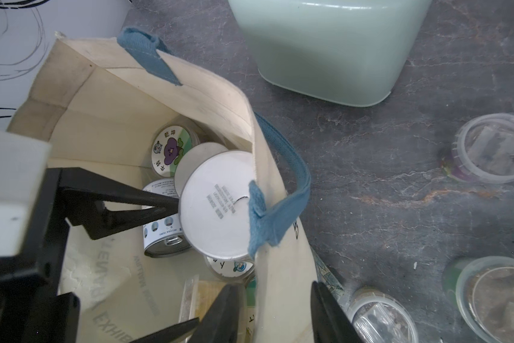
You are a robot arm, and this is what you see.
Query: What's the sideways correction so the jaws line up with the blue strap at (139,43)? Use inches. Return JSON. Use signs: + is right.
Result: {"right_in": -4.1}
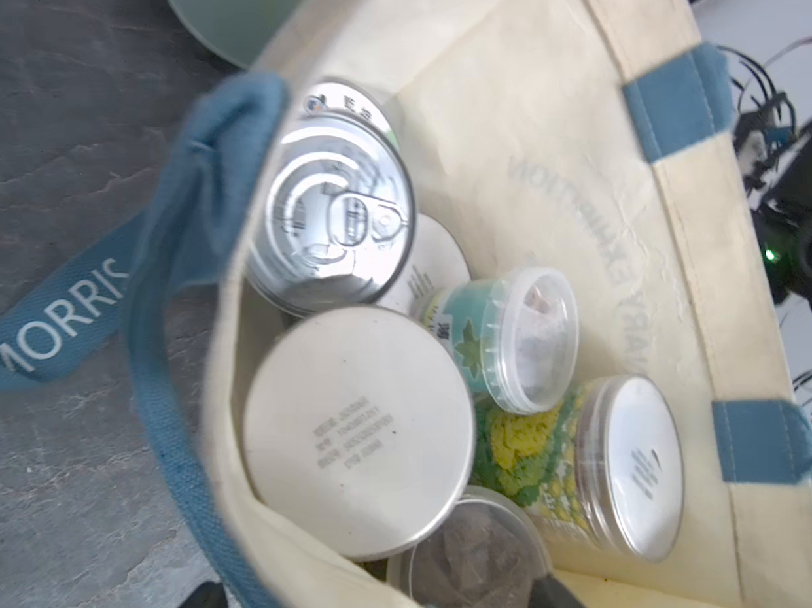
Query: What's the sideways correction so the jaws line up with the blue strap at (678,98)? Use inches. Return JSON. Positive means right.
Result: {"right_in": 5.3}
